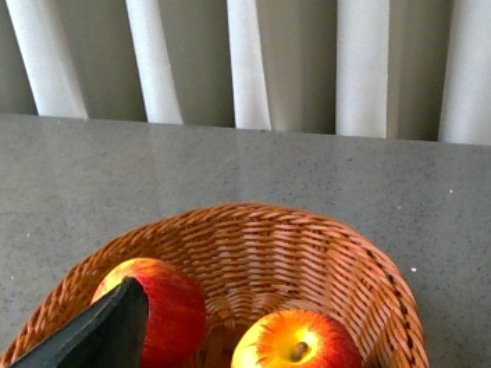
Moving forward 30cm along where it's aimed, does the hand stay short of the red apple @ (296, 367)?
no

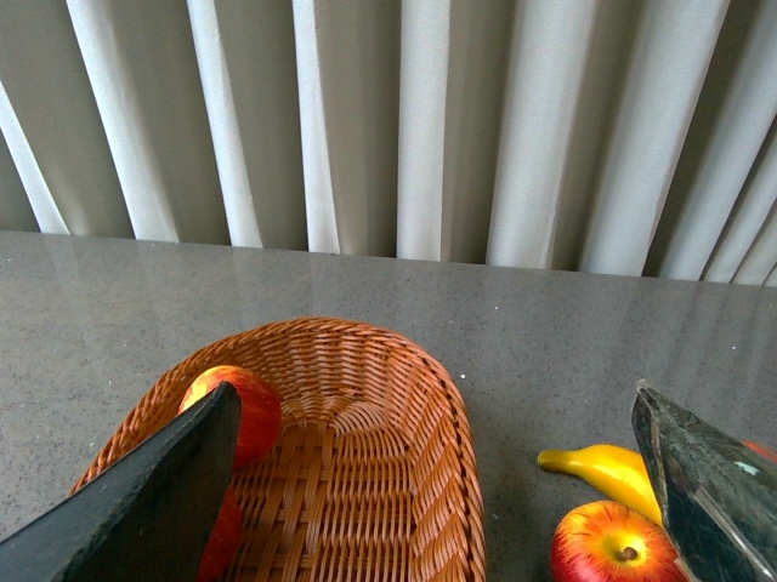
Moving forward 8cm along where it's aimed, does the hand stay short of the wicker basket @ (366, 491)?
yes

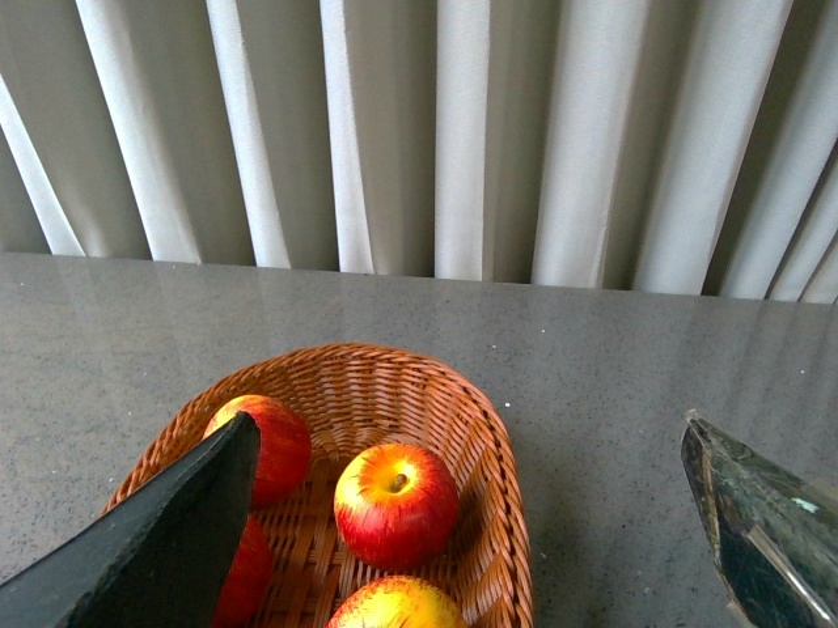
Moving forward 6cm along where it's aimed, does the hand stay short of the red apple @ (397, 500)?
yes

